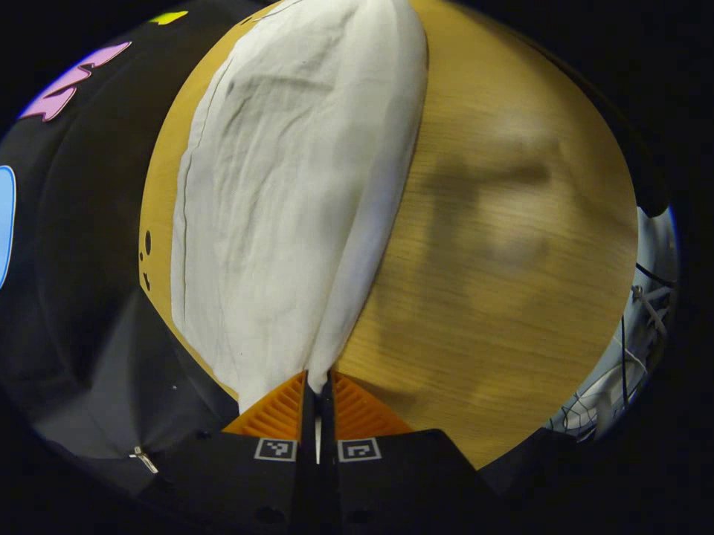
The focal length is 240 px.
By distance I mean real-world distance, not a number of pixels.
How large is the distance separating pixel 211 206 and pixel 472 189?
0.715 feet

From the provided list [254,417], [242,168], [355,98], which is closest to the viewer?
[254,417]

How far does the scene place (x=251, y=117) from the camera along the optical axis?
0.152 metres

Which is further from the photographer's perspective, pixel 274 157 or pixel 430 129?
pixel 274 157

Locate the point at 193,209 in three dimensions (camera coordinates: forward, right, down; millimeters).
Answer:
(220, -186, -78)

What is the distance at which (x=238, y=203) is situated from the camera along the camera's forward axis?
6.44 inches

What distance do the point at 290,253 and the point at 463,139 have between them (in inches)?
4.92

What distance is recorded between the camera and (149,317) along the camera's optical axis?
0.460 meters

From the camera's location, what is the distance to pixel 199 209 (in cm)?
21.0

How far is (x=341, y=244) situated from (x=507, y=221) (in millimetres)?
85

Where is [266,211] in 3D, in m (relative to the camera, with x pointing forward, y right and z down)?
(0.152, -0.061, -0.045)

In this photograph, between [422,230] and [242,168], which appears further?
[242,168]

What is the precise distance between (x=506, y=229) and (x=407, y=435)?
101 mm

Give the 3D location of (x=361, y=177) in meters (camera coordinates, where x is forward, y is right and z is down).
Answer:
(0.118, 0.004, -0.054)

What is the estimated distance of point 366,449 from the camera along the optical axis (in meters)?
0.058

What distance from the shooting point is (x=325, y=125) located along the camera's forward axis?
124mm

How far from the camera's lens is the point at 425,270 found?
4.32 inches

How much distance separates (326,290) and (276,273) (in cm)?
4.1

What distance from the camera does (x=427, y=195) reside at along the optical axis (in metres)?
0.106

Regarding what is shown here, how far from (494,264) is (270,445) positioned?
119mm

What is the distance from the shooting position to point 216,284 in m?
0.199

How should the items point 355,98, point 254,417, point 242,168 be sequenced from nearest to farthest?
point 254,417 < point 355,98 < point 242,168
